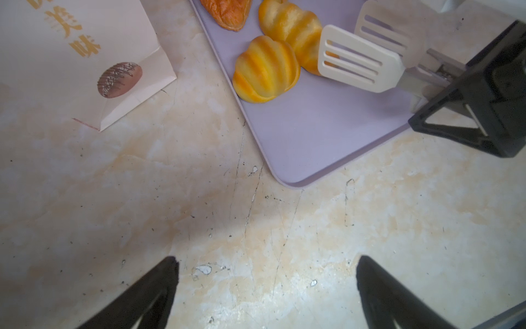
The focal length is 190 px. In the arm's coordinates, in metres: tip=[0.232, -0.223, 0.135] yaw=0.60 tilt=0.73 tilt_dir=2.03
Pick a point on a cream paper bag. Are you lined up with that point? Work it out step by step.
Cream paper bag: at (83, 53)
Where the gripper would land if lowered vertically: (251, 238)
Offset right in the picture ≈ -0.142 m
Offset up in the picture ≈ 0.142 m
Picture right, in the arm's axes = (cos(yaw), sin(yaw)) = (cos(0.60), sin(0.60)) = (0.825, 0.565)
Picture up, in the arm's axes = (-sin(yaw), cos(yaw)) = (-0.565, 0.825)
Move = offset right × picture right + offset up × picture up = -0.142 × (0.825, 0.565) + 0.142 × (-0.565, 0.825) = (-0.197, 0.037) m
Target = tip + move = (0.232, -0.223) + (-0.197, 0.037) = (0.035, -0.186) m
Length of the move = √((-0.197)² + 0.037²) = 0.200 m
Lined up (within 0.02 m)? 0.200 ≥ 0.02, so no
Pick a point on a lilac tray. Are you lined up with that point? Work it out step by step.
Lilac tray: at (315, 128)
Where the gripper would land if lowered vertically: (251, 238)
Offset right in the picture ≈ 0.083 m
Offset up in the picture ≈ 0.130 m
Picture right, in the arm's axes = (cos(yaw), sin(yaw)) = (cos(0.60), sin(0.60)) = (0.825, 0.565)
Picture up, in the arm's axes = (-sin(yaw), cos(yaw)) = (-0.565, 0.825)
Move = offset right × picture right + offset up × picture up = 0.083 × (0.825, 0.565) + 0.130 × (-0.565, 0.825) = (-0.005, 0.154) m
Target = tip + move = (0.232, -0.223) + (-0.005, 0.154) = (0.227, -0.069) m
Length of the move = √((-0.005)² + 0.154²) = 0.154 m
Lined up (within 0.02 m)? 0.154 ≥ 0.02, so no
